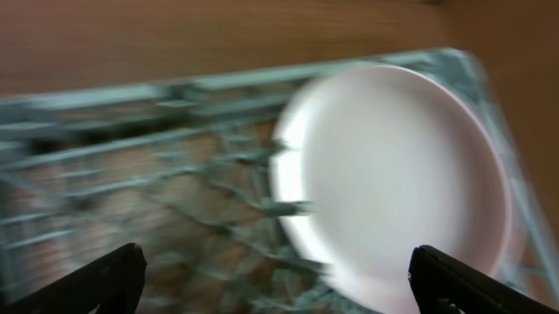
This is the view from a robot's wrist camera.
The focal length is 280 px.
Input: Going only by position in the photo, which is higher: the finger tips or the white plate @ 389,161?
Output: In the photo, the white plate @ 389,161 appears higher than the finger tips.
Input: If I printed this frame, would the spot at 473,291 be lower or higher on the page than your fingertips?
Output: The spot at 473,291 is lower in the frame.
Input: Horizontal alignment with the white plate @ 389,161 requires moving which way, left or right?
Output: It's right for the white plate @ 389,161.
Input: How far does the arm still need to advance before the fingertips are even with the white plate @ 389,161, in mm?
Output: 205 millimetres more.
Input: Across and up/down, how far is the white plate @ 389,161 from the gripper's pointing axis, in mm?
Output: It's 120 millimetres to the right and 62 millimetres down.
